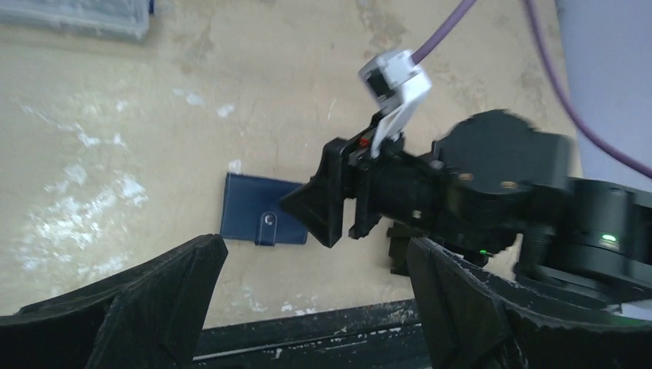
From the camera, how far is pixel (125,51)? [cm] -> 36.1 centimeters
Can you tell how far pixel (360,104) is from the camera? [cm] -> 49.3 centimeters
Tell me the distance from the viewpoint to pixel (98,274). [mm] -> 321 millimeters
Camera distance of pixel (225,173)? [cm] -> 39.0 centimeters
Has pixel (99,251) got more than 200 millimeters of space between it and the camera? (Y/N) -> Y
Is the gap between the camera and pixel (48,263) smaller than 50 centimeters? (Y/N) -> Y
